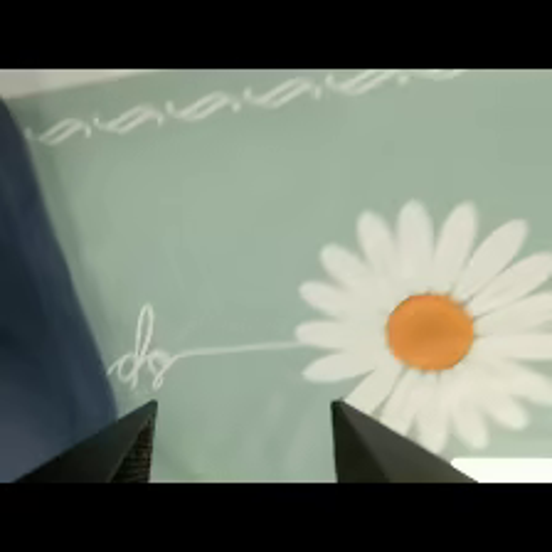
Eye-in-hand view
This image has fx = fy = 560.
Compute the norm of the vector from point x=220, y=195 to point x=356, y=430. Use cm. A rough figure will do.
~13 cm
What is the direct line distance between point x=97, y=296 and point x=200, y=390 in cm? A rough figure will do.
~7 cm
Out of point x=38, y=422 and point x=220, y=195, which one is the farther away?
point x=38, y=422
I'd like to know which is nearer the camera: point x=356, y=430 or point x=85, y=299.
point x=356, y=430
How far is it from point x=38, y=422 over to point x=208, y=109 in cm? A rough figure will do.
~19 cm
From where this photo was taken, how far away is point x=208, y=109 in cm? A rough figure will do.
~25 cm
